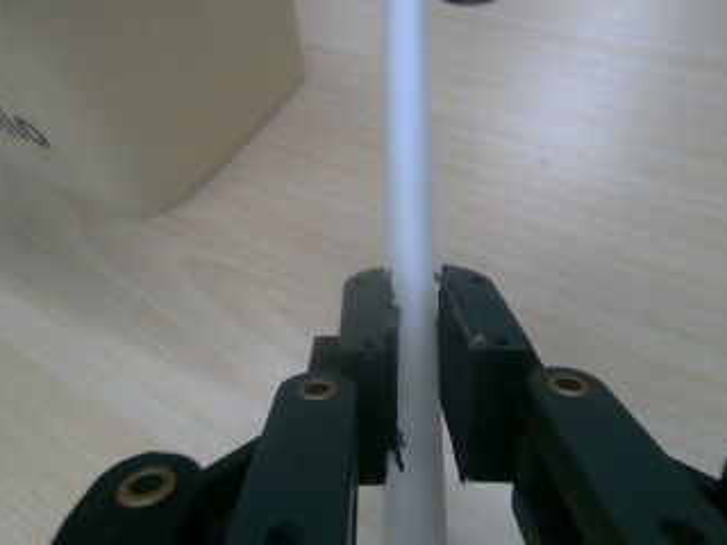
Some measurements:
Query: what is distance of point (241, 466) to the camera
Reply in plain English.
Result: Roughly 64 mm from the viewpoint.
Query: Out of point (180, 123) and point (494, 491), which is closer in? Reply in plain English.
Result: Point (494, 491) is closest.
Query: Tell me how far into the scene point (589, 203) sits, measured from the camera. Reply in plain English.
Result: It's roughly 209 mm from the lens.
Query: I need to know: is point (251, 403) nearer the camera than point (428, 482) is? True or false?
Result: false
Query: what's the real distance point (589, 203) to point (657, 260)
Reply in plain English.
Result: Best guess: 36 mm.
